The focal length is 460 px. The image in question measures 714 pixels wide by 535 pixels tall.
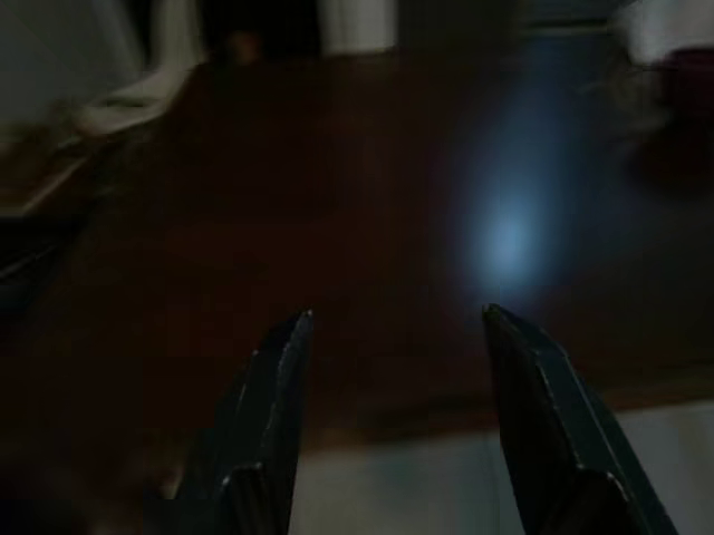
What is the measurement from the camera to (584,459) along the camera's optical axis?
6.6 centimetres

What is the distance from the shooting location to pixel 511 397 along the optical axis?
0.090 metres

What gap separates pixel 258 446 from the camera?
0.227 ft

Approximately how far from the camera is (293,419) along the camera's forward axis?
0.085 metres

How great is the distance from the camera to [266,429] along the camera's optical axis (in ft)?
0.236

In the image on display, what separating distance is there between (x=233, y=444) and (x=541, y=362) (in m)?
0.054

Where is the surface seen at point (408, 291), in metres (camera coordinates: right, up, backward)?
(0.031, -0.016, -0.290)

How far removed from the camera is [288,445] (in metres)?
0.081

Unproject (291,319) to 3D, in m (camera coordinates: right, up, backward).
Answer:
(-0.015, -0.012, -0.103)

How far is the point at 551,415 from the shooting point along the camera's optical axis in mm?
73

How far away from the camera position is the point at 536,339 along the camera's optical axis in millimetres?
91

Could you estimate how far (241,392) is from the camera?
3.13 inches

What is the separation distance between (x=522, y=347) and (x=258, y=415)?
1.99 inches

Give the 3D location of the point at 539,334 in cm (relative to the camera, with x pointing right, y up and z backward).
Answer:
(3.7, -1.4, -9.4)
